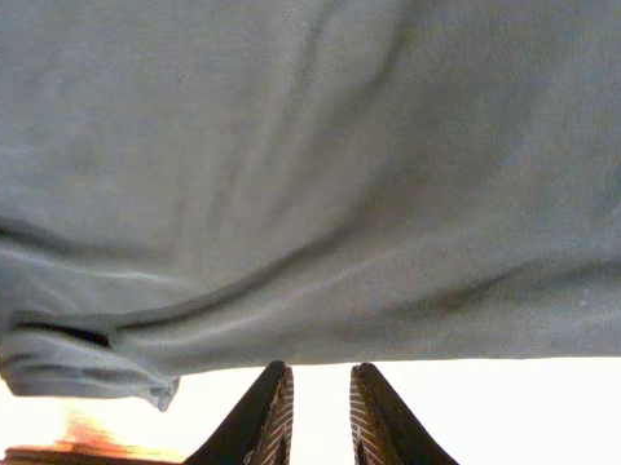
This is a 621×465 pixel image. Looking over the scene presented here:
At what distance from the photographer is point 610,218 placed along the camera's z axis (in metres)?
0.199

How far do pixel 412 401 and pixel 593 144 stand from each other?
0.652 ft

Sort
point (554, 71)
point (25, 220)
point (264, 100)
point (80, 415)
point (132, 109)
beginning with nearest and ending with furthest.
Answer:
point (554, 71), point (264, 100), point (132, 109), point (25, 220), point (80, 415)

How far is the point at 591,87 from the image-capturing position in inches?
6.89

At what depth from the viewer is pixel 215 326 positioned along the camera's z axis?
1.002 feet

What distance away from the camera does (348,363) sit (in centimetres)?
29.0

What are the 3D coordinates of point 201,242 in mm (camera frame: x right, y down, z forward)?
(-70, 6, 271)

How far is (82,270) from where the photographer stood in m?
0.311

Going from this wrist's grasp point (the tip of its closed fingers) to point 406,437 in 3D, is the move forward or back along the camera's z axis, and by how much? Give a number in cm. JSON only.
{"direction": "back", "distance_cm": 3.5}

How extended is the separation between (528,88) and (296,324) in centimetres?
19.4

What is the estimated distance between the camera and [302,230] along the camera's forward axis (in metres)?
0.247

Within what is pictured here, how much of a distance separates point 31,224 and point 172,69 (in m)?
0.172

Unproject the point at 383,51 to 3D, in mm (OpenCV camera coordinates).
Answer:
(33, -83, 190)

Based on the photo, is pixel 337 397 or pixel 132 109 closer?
pixel 132 109

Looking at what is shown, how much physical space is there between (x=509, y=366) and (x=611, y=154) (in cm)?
13.8

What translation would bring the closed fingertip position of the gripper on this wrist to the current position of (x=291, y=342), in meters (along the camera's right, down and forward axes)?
(-0.015, 0.043, 0.199)

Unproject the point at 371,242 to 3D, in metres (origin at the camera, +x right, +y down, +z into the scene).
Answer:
(0.035, 0.006, 0.239)

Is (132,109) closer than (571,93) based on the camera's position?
No

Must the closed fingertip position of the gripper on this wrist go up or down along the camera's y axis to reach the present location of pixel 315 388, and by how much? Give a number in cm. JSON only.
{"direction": "down", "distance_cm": 8.1}

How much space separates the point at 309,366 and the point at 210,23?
0.225m

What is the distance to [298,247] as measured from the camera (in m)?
0.254

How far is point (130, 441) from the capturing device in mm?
417

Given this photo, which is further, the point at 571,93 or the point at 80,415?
the point at 80,415

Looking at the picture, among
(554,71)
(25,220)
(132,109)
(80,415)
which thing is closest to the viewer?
(554,71)

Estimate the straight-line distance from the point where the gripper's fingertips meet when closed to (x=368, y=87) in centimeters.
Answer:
15.0

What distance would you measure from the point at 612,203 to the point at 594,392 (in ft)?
0.414

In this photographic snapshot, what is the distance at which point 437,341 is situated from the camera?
26.1cm
